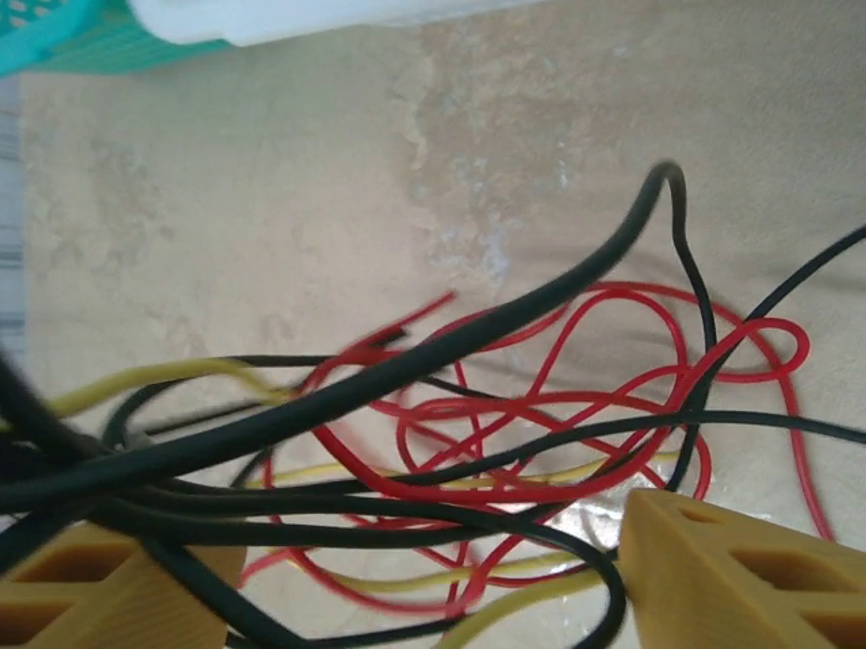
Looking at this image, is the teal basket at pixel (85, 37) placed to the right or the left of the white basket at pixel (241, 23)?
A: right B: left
B
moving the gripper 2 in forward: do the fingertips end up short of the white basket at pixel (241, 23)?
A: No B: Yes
B
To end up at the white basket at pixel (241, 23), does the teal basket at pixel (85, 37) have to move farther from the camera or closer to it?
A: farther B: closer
B
